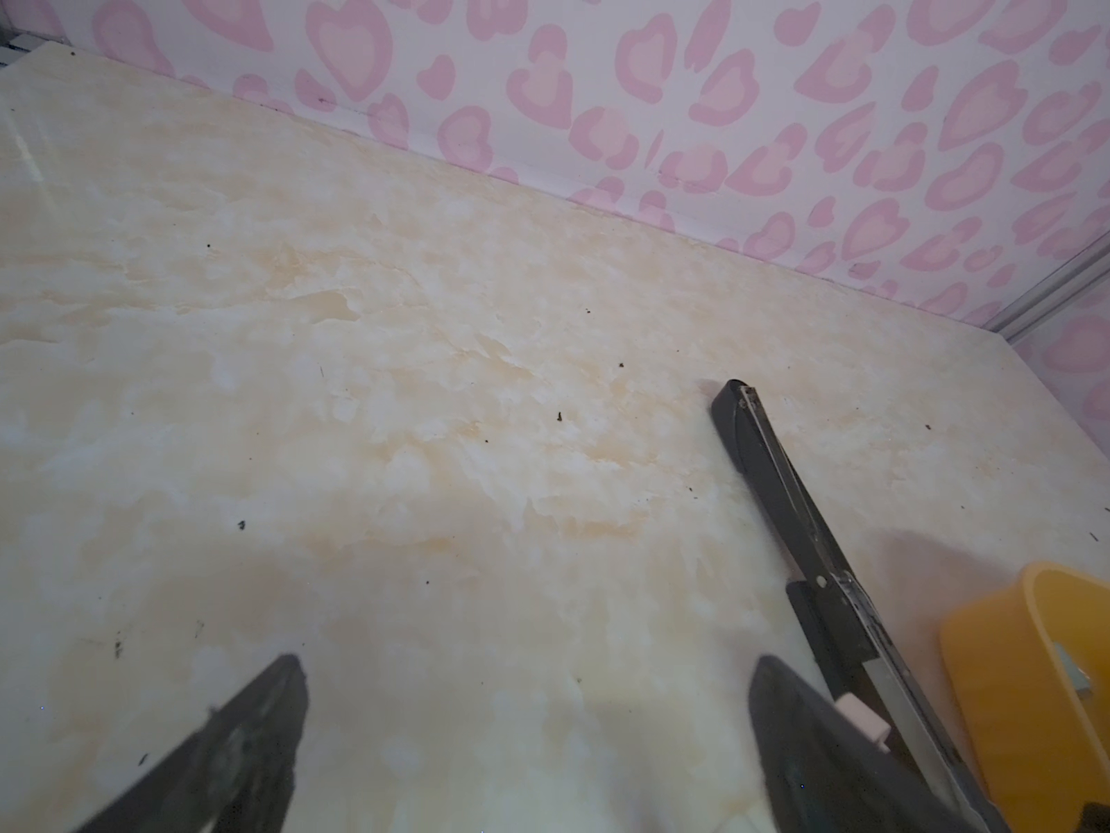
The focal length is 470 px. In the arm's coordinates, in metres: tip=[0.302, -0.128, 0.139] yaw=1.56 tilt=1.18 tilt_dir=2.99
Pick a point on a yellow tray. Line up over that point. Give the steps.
Yellow tray: pixel (1051, 738)
Spot straight below the gripper: (419, 758)
Gap right in the image ~ 0.303 m
Gap up in the image ~ 0.007 m
Image right, in the arm's axes = (cos(yaw), sin(yaw)) = (cos(1.56), sin(1.56)) = (0.011, 1.000)
Image up, in the arm's axes = (-sin(yaw), cos(yaw)) = (-1.000, 0.011)
Move = gap right * image right + gap up * image up = 0.303 * (0.011, 1.000) + 0.007 * (-1.000, 0.011) = (-0.004, 0.303) m
New position = tip + move = (0.302, -0.128) + (-0.004, 0.303) = (0.298, 0.175) m
Distance to move = sqrt((-0.004)**2 + 0.303**2) = 0.303 m
Lined up to begin with (within 0.02 m)? 0.303 >= 0.02, so no
